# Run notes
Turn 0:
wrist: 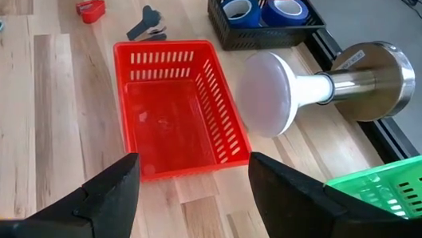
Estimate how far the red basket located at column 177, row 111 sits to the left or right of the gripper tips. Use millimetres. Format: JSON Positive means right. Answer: {"right_mm": -7}
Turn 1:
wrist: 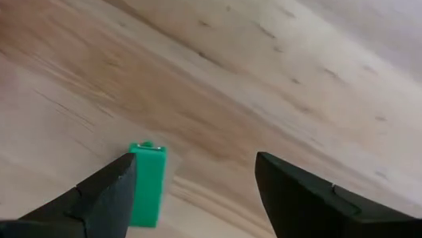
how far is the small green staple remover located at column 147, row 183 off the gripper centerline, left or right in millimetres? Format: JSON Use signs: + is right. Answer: {"right_mm": -23}
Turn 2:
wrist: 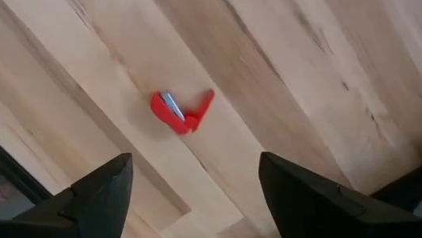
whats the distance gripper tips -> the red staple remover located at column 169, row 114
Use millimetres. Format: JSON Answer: {"estimate_mm": 95}
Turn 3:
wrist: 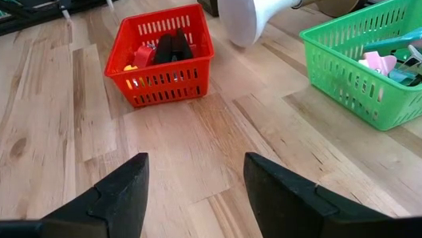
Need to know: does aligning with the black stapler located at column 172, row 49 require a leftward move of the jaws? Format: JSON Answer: {"estimate": true}
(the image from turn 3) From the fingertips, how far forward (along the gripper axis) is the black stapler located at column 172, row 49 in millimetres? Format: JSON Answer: {"estimate_mm": 253}
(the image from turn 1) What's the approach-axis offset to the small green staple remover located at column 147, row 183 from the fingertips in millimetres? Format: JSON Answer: {"estimate_mm": 7}
